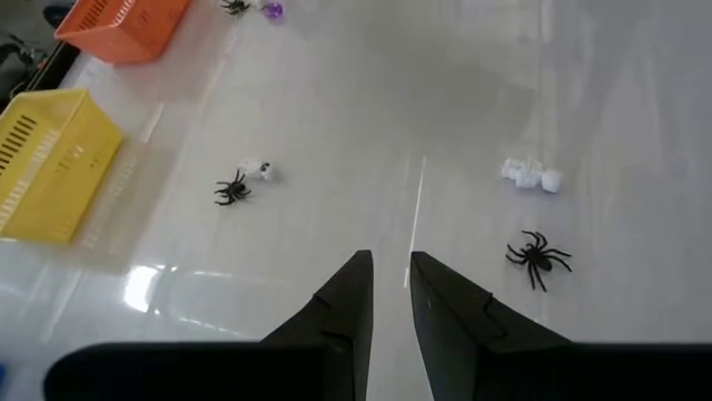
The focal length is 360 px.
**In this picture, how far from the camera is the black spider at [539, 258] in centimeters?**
20.1 centimeters.

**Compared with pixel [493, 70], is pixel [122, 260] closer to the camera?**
No.

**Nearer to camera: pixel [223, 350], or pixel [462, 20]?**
Pixel [223, 350].

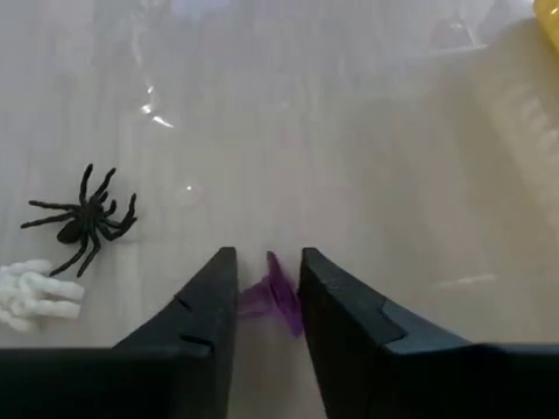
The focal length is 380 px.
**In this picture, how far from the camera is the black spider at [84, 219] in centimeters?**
10.9 centimeters.

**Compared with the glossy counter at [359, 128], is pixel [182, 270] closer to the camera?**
Yes.

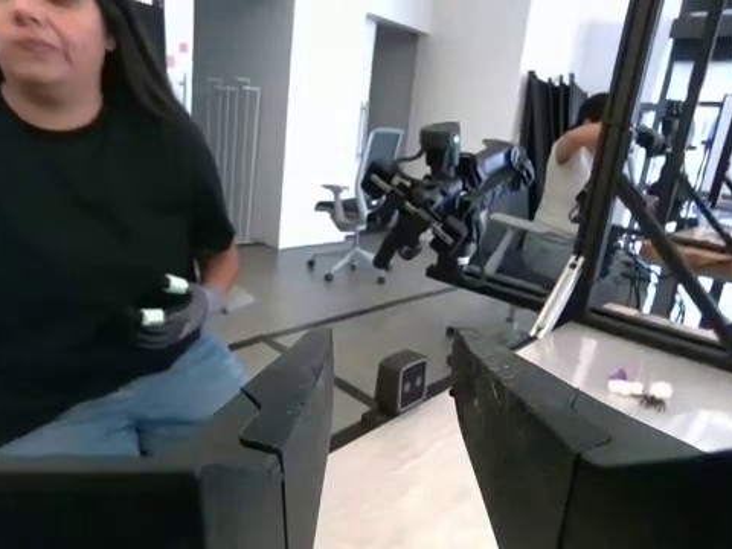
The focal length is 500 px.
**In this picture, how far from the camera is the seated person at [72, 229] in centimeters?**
62.4 centimeters.

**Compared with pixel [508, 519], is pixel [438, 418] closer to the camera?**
No.

